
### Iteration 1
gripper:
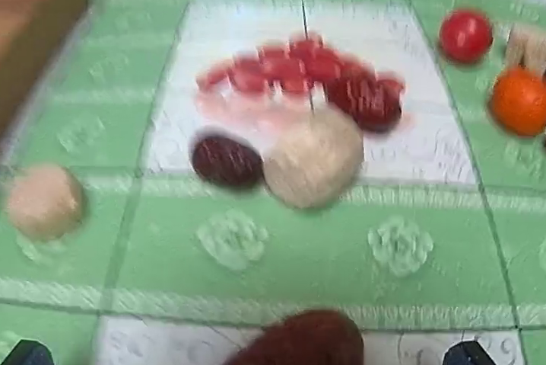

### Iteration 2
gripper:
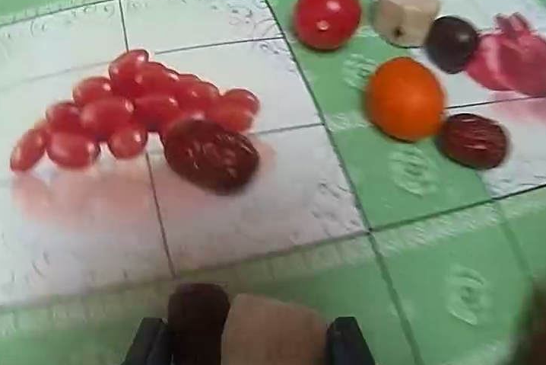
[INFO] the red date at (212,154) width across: 22 mm
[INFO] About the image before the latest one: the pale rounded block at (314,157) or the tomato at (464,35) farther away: the tomato
